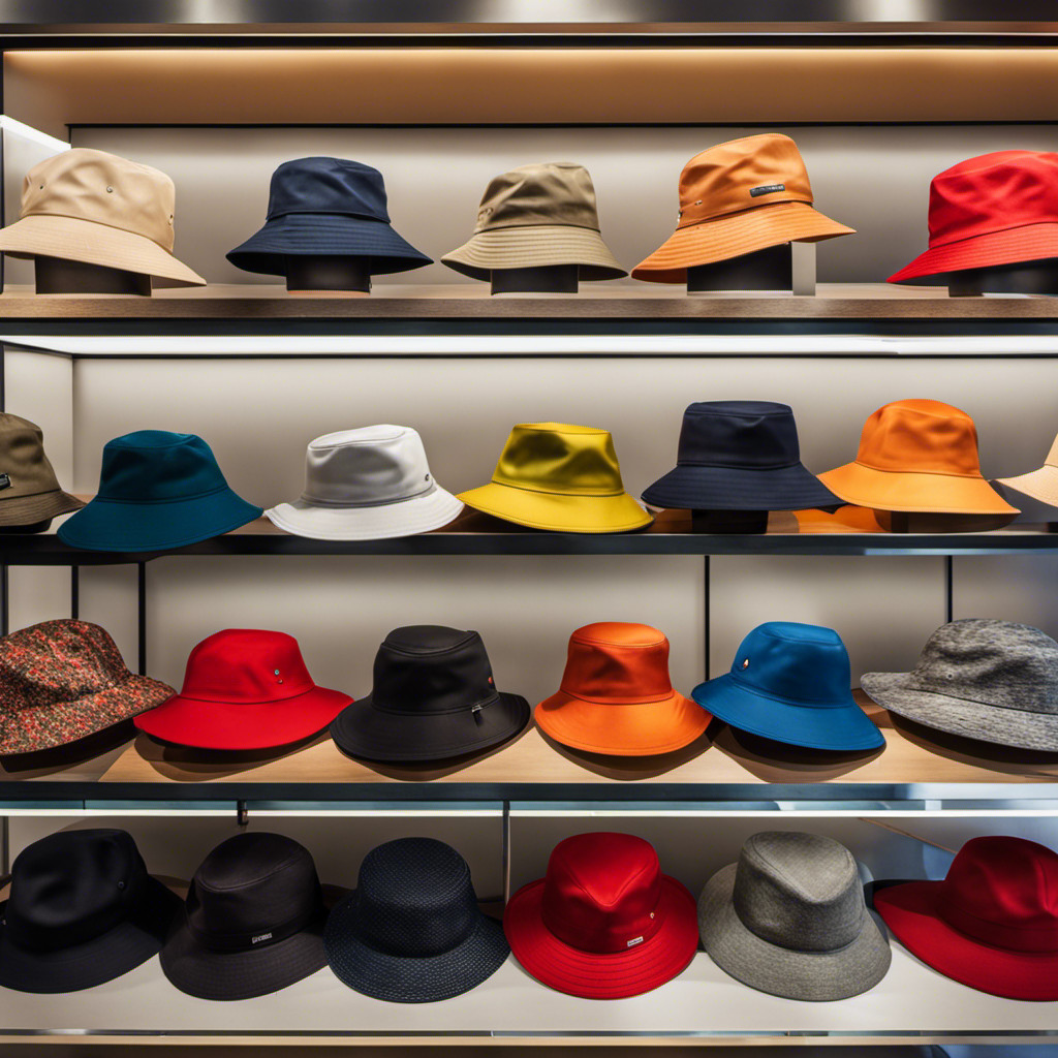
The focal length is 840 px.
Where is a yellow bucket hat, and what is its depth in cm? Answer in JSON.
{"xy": [559, 481], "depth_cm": 131.1}
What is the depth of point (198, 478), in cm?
130.8
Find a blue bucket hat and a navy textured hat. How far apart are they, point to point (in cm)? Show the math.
Blue bucket hat: pixel (156, 497), depth ≈ 128.2 cm
Navy textured hat: pixel (327, 219), depth ≈ 124.0 cm
Offset across the image ≈ 49.0 cm
Depth offset = 128.2 - 124.0 = 4.2 cm
Straight-line distance = √(offset across the image² + depth offset²) = √(49.0² + 4.2²) = 49.2 cm
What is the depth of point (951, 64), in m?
1.441
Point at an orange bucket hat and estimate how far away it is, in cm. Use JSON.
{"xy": [740, 207], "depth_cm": 123.1}
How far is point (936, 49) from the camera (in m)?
1.427
